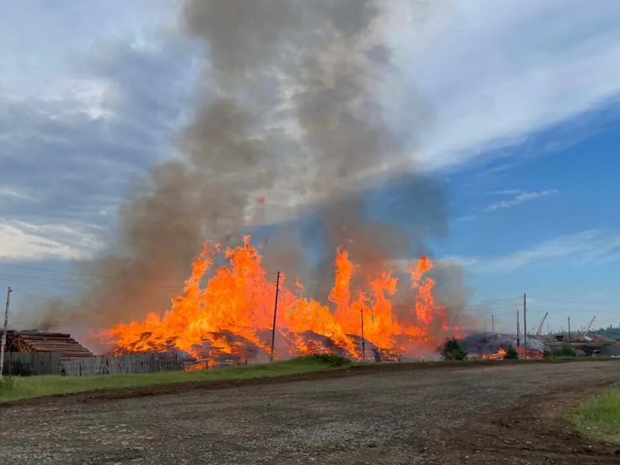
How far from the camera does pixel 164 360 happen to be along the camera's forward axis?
46.2 meters

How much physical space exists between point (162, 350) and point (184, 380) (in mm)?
29931

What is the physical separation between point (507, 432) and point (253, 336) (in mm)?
64570

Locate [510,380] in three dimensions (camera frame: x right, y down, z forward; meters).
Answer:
(12.51, 9.23, 34.17)

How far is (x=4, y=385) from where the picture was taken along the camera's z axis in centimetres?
2641

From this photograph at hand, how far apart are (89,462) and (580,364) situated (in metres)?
51.3

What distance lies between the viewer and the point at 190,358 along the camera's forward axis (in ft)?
192

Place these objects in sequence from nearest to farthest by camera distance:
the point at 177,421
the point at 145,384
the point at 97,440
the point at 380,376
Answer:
the point at 97,440 → the point at 177,421 → the point at 145,384 → the point at 380,376

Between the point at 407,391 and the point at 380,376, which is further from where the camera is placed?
the point at 380,376

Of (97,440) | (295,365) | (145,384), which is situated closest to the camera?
(97,440)

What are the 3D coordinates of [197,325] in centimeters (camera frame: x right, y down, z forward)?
(-1412, 1167, 6898)

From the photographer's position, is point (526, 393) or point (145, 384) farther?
point (145, 384)

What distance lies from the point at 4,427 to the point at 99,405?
19.2 ft

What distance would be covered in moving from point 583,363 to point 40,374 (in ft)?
161

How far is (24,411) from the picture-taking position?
779 inches

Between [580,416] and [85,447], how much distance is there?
590 inches

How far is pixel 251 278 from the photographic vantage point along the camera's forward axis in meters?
73.7

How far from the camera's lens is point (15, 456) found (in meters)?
12.0

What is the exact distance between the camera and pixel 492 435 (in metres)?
14.5

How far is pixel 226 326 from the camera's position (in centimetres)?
7308

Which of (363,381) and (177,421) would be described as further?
(363,381)

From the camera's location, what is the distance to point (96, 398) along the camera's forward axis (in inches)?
950

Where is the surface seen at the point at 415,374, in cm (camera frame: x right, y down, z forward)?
(752, 1017, 3906)
